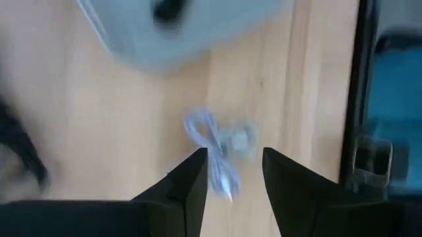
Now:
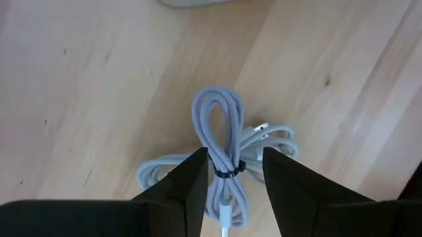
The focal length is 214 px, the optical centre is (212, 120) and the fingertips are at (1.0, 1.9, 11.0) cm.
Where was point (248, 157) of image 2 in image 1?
[225, 140]
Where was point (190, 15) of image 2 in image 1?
[165, 74]
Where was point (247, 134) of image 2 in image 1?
[221, 130]
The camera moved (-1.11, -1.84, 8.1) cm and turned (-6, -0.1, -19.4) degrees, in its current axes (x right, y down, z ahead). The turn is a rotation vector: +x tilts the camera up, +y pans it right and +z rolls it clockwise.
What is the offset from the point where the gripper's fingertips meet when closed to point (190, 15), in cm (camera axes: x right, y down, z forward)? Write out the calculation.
Match in image 1: (165, 74)
Lens distortion: small
With the camera's turn undone = (165, 74) rotated by (6, 0.1, 19.4) degrees = (186, 37)
Disparity in y = 37 - 15 = 22 px
Pixels from centre = 37 - 120 = -83 px
Depth = (focal length * move down - pixels from centre * move ahead) / disparity = (214 * (-1.84) - (-83) * 8.1) / 22 = (-393.76 - (-672.3)) / 22 = 278.54 / 22 = 12.7 cm
Right of the camera = (x - centre x) * depth / focal length = (190 - 212) * 12.7 / 214 = -1.3 cm
Down from the camera = (y - centre y) * depth / focal length = (15 - 120) * 12.7 / 214 = -6.2 cm
Offset = (right, down, depth) - fingertips = (-1.3, -6.2, 12.7) - (1.0, 1.9, 11.0) = (-2.3, -8.1, 1.7) cm
Between the fingers? no
